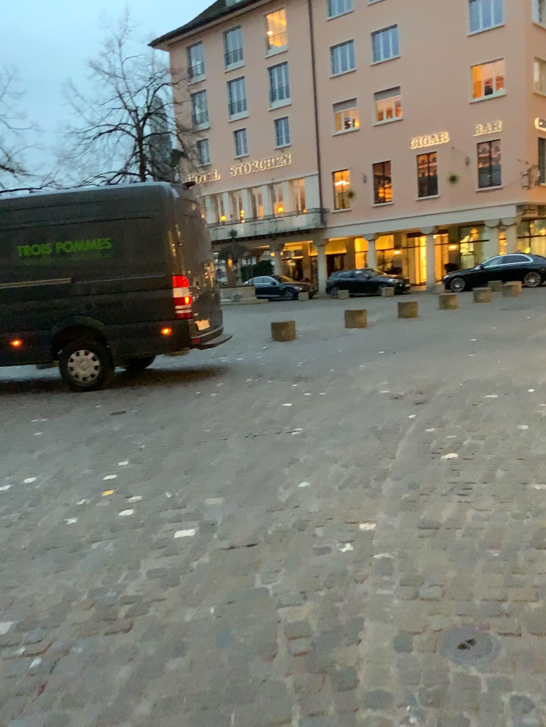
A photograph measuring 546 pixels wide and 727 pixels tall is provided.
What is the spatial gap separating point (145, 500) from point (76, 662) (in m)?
1.62

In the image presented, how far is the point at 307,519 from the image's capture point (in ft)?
10.8

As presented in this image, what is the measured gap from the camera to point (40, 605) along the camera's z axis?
2.63 m

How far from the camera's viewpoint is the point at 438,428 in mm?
4812

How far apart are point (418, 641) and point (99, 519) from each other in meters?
2.08

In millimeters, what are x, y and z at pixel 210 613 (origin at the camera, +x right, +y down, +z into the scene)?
(-248, 1043, 2436)

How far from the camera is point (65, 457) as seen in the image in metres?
4.86

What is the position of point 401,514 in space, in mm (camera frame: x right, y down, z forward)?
(699, 859, 3262)

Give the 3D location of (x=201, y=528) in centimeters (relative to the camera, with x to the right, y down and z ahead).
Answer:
(-38, 95, 330)

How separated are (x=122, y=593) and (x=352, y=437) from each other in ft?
8.26

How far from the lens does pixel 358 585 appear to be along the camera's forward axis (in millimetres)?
2549

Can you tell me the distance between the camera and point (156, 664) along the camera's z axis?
2135 mm

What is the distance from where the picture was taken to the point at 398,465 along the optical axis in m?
4.05

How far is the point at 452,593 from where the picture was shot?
2.42 meters

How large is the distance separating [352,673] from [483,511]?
150 cm

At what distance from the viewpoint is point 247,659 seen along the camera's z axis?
6.95 ft

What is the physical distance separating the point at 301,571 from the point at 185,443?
8.01 feet
